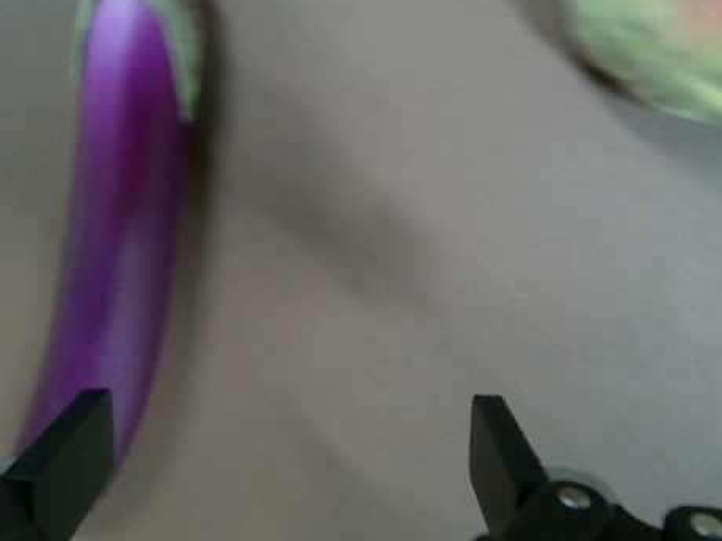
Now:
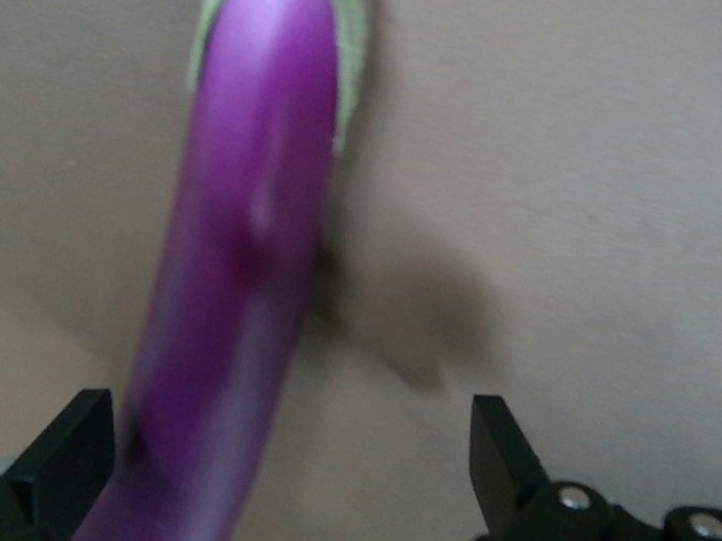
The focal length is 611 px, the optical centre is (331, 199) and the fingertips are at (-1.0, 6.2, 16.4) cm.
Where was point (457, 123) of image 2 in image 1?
[284, 92]
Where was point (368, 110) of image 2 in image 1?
[219, 90]
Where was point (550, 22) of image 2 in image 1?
[341, 14]
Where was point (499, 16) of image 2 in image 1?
[303, 12]
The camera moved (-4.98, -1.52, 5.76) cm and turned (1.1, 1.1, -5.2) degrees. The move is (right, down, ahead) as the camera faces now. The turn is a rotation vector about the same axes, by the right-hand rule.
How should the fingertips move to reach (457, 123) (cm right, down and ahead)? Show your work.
In image 1: (284, 92)
Lens distortion: small
Without the rotation = (284, 92) rotated by (-1.1, -1.1, 5.2) degrees = (282, 100)
Shift in x = 282 − 457 = -175 px
Pixels from centre = 282 − 331 = -49 px
Depth = (focal length × move right − pixels from centre × move ahead) ÷ shift = (611 × (-4.98) − (-49) × 5.76) ÷ (-175) = (-3042.78 − (-282.24)) ÷ (-175) = -2760.54 ÷ (-175) = 15.8 cm
Right of the camera = (x − centre x) × depth ÷ focal length = (457 − 331) × 15.8 ÷ 611 = 3.3 cm
Down from the camera = (y − centre y) × depth ÷ focal length = (123 − 199) × 15.8 ÷ 611 = -2.0 cm
From the fingertips = (right, down, depth) − fingertips = (3.3, -2.0, 15.8) − (-1.0, 6.2, 16.4) = (4.3, -8.2, -0.6) cm
Between the fingers? no
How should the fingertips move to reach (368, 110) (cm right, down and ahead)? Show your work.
In image 1: (219, 90)
Lens distortion: small
Without the rotation = (219, 90) rotated by (-1.1, -1.1, 5.2) degrees = (217, 91)
Shift in x = 217 − 368 = -151 px
Pixels from centre = 217 − 331 = -114 px
Depth = (focal length × move right − pixels from centre × move ahead) ÷ shift = (611 × (-4.98) − (-114) × 5.76) ÷ (-151) = (-3042.78 − (-656.64)) ÷ (-151) = -2386.14 ÷ (-151) = 15.8 cm
Right of the camera = (x − centre x) × depth ÷ focal length = (368 − 331) × 15.8 ÷ 611 = 1.0 cm
Down from the camera = (y − centre y) × depth ÷ focal length = (110 − 199) × 15.8 ÷ 611 = -2.3 cm
From the fingertips = (right, down, depth) − fingertips = (1.0, -2.3, 15.8) − (-1.0, 6.2, 16.4) = (2.0, -8.5, -0.6) cm
Between the fingers? no
